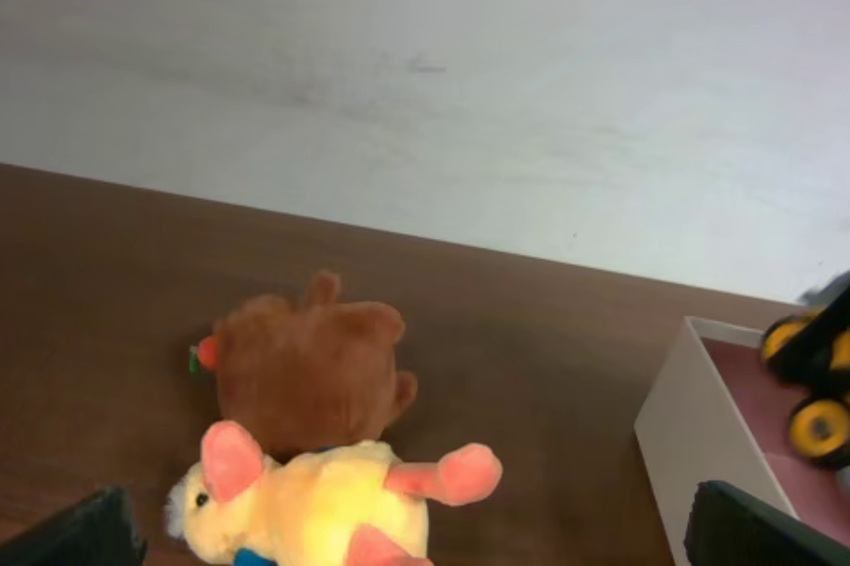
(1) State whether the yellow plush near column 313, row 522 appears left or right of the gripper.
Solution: left
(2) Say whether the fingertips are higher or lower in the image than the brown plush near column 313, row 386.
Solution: lower
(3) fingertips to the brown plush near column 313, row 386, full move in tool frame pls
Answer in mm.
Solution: left: 52 millimetres / down: 89 millimetres / forward: 172 millimetres
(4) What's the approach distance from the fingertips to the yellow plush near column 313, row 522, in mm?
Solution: approximately 91 millimetres
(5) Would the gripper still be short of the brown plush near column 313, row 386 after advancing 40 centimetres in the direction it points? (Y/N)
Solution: N
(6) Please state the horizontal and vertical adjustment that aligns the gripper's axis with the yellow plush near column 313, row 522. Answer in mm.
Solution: left: 40 millimetres / down: 97 millimetres
